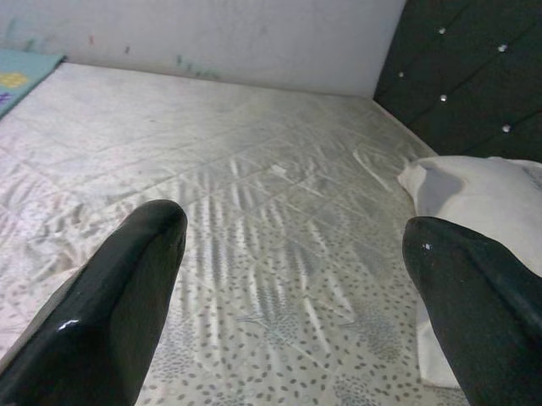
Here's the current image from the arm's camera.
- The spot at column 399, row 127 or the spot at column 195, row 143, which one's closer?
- the spot at column 195, row 143
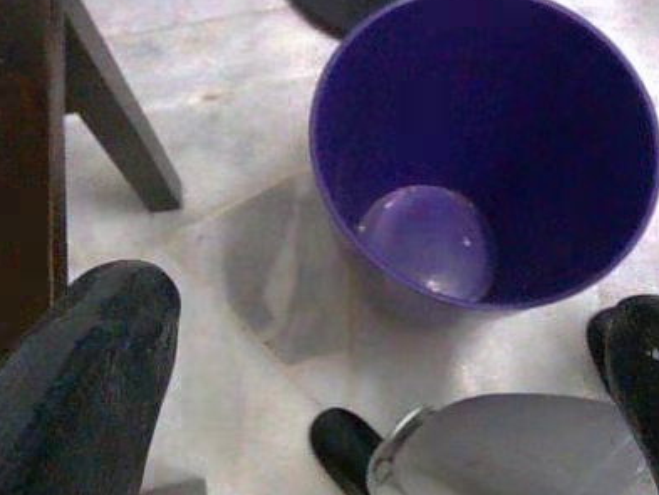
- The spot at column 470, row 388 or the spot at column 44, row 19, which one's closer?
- the spot at column 44, row 19
